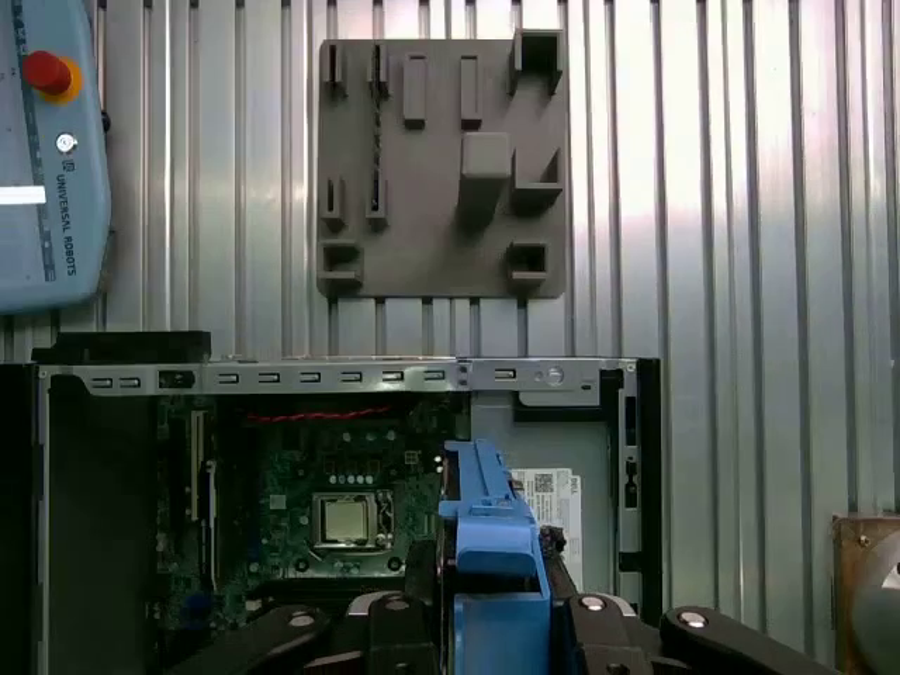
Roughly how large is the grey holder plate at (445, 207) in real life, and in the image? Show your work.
Actual size ≈ 21.3 cm
Edge pixels: (442, 41), (442, 296)
Size in the image = 296 - 41 = 255 px
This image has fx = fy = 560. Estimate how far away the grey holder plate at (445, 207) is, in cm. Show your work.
Distance from the camera = focal length × actual size / size in the image = 560 × 21.3 / 255 = 46.8 cm
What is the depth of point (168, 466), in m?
0.450
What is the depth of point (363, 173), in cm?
45.9
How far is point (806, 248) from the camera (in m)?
0.466
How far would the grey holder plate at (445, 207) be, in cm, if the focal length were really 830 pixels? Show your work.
Distance from the camera = focal length × actual size / size in the image = 830 × 21.3 / 255 = 69.3 cm
